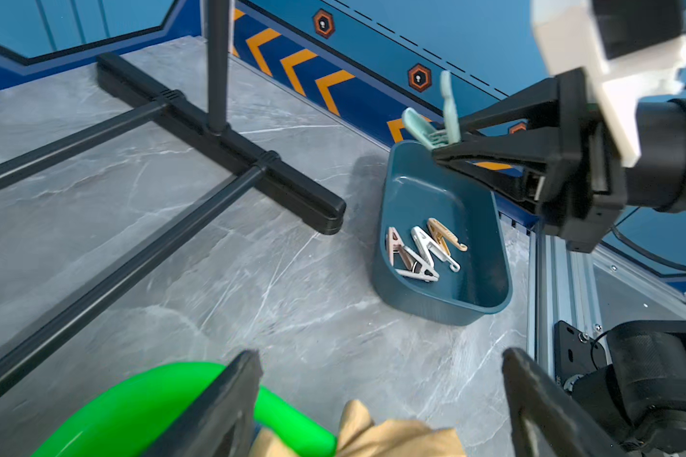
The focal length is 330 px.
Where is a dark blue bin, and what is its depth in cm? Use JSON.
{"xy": [425, 190], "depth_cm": 53.6}
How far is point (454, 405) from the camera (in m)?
0.333
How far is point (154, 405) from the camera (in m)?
0.187
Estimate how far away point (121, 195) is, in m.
0.358
